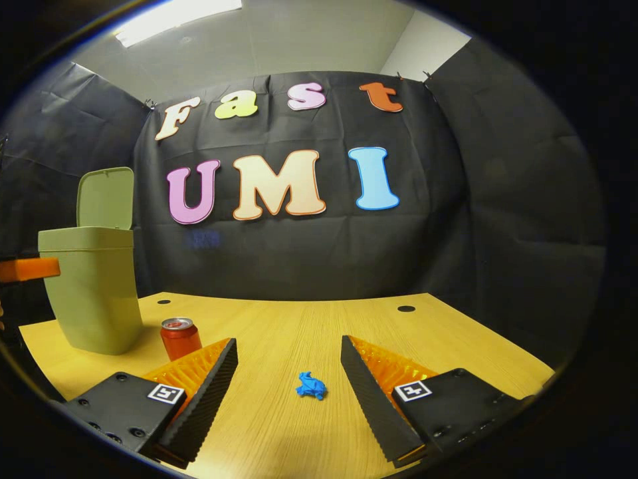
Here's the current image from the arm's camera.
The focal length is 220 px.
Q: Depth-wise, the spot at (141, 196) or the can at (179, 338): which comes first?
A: The can at (179, 338)
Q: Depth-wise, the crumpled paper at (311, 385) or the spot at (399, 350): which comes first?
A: The crumpled paper at (311, 385)
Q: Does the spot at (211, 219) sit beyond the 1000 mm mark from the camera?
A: No
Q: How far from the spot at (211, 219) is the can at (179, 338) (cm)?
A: 61.9 cm
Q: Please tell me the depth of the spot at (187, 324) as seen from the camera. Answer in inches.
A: 10.6 in
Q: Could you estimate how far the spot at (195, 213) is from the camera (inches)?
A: 30.4 in
